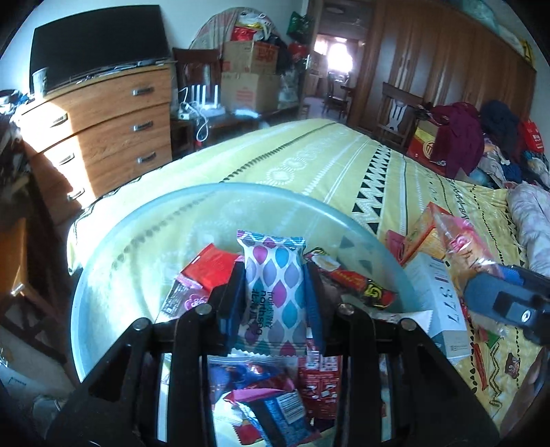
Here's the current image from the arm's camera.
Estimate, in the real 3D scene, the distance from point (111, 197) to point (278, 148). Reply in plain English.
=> It's about 537 millimeters.
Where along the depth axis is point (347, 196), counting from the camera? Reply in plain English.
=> The camera is 552 millimeters from point (347, 196).
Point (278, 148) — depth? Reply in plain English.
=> I'd say 696 millimeters.
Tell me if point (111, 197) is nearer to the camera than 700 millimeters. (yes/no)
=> yes
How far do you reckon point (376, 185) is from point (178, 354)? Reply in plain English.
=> Just about 721 millimeters.
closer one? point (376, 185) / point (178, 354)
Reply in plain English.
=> Point (178, 354) is closer.
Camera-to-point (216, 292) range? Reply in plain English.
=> Maybe 87 millimeters.
